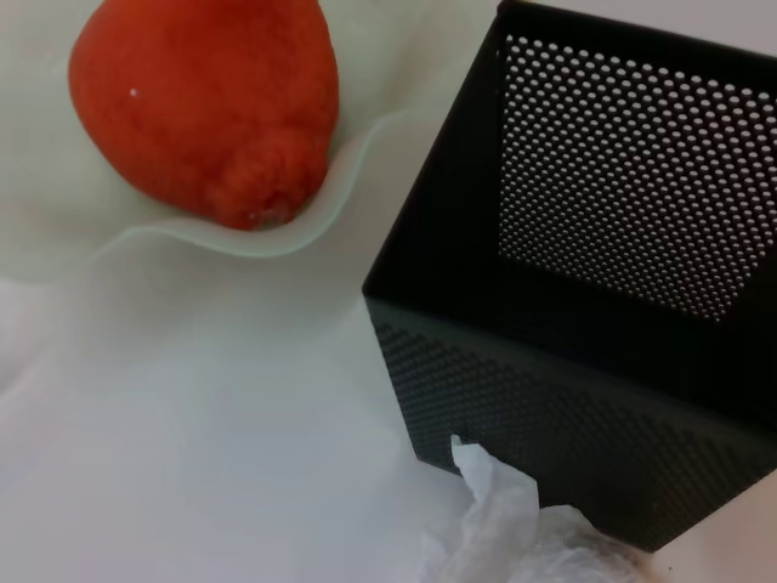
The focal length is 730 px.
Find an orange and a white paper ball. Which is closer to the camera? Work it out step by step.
Orange: pixel (208, 102), depth ≈ 22.3 cm
White paper ball: pixel (504, 535), depth ≈ 18.8 cm
Compare the depths: 18.8 < 22.3
Answer: white paper ball
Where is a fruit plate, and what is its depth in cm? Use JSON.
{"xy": [261, 243], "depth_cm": 19.9}
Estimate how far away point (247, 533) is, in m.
0.21
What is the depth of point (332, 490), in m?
0.22
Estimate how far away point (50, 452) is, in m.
0.23
